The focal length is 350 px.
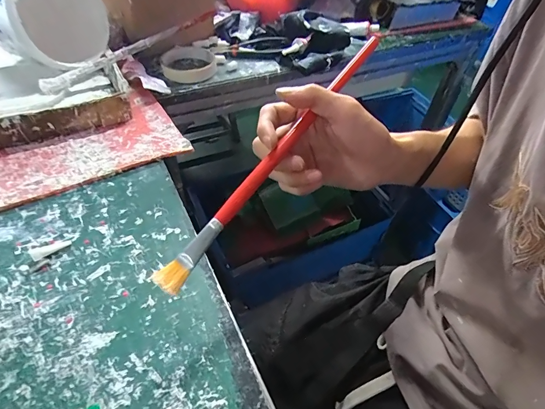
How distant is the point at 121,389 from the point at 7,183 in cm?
25.4

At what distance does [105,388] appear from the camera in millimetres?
243

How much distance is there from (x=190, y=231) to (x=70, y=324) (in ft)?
0.41

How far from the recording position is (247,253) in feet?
3.43

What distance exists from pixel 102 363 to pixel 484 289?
334 millimetres

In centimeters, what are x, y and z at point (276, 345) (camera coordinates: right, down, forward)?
(0.5, 18.0, 44.5)

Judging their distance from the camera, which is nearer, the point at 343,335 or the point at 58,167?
the point at 58,167

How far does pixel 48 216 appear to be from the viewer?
34.2 cm

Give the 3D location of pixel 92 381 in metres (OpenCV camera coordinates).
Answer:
(-0.127, 0.125, 0.246)

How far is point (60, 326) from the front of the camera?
0.27 meters

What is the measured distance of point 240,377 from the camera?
10.07 inches

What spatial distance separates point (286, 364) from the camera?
1.527ft

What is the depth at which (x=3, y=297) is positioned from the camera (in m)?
0.28

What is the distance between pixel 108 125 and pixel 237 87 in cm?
21.5

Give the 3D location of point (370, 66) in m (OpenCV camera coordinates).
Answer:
(0.187, -0.263, 0.665)

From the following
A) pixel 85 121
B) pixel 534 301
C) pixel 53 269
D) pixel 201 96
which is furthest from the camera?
pixel 201 96

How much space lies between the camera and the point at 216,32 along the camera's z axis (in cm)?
62.2

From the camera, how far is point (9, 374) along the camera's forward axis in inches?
9.63

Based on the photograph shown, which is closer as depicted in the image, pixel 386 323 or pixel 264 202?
pixel 386 323

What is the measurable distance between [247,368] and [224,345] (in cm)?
2.5

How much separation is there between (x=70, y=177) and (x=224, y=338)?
24.4 cm

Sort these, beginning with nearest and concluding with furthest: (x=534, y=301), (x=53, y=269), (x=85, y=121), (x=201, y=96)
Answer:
(x=534, y=301)
(x=53, y=269)
(x=85, y=121)
(x=201, y=96)

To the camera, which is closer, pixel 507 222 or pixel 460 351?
pixel 507 222
